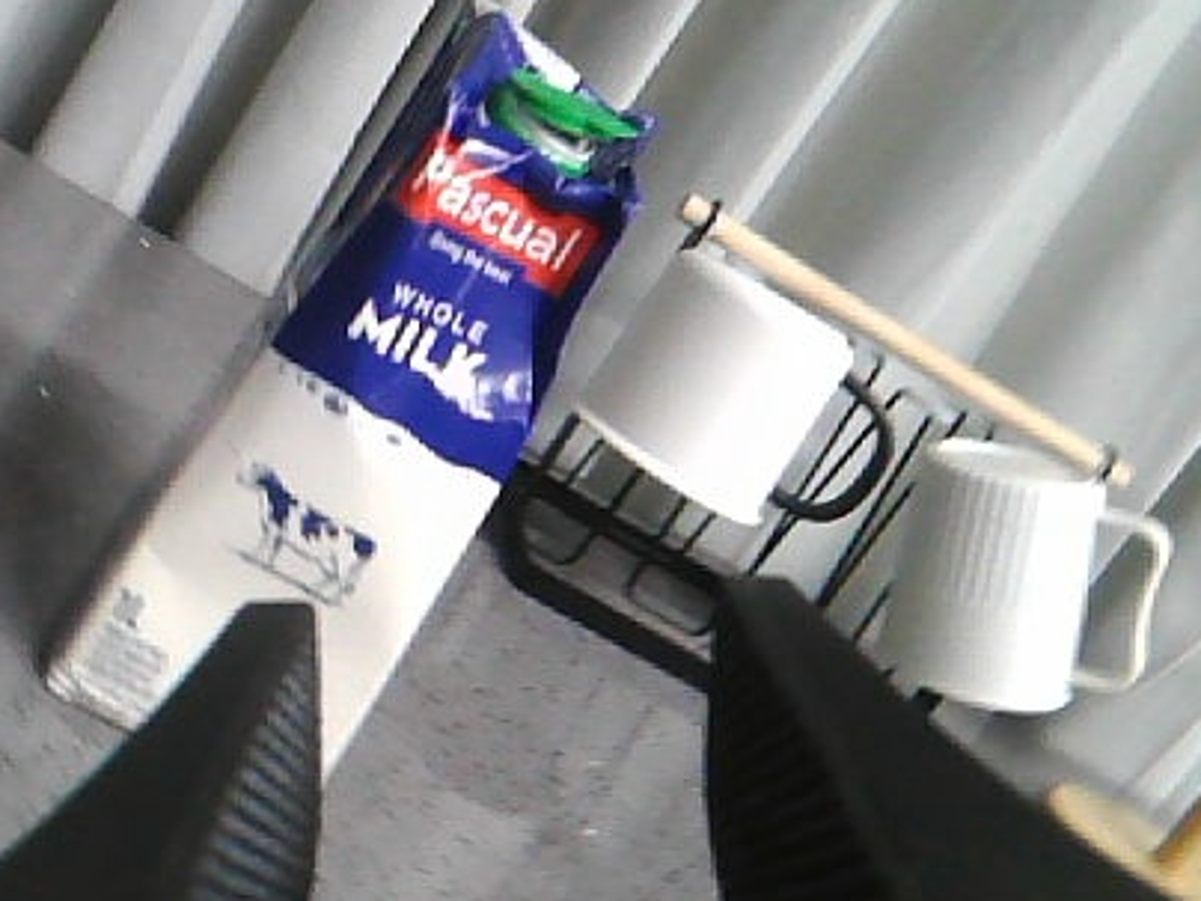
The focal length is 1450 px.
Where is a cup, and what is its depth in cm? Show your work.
Pixel: (988, 608)
Edges: (996, 710), (1056, 461)
Apparent span = √((1056 − 996)² + (710 − 461)²) = 256 px
Real span ≈ 10.7 cm
Depth = focal length × real span / apparent span = 1450 × 10.7 / 256 = 60.6 cm
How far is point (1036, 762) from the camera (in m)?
0.821
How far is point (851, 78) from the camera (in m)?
0.791
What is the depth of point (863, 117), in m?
0.798
